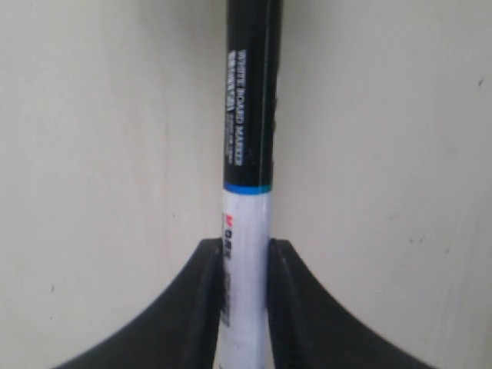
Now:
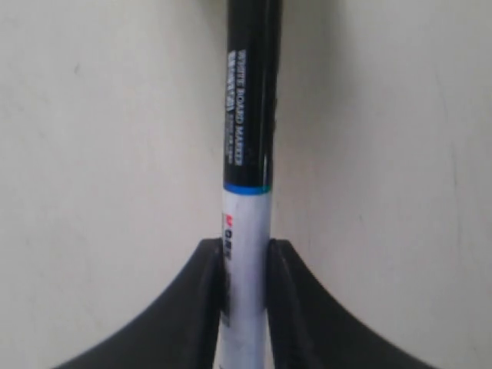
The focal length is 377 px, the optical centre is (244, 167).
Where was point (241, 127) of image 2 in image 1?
moved
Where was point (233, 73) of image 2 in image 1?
moved
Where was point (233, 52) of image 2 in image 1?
moved
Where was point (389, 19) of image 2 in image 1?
out of view
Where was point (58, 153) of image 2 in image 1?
out of view
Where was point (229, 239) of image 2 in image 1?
moved
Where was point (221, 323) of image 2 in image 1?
moved
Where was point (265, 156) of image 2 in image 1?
moved
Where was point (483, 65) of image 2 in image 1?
out of view
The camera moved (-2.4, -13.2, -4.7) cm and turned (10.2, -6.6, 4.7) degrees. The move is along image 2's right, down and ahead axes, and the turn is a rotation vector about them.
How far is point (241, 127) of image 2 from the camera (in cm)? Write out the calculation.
Same point in image 1: it moved, so can't triangulate
Estimated depth ≈ 9.8 cm
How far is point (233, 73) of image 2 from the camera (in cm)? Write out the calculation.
Same point in image 1: it moved, so can't triangulate
Estimated depth ≈ 9.7 cm
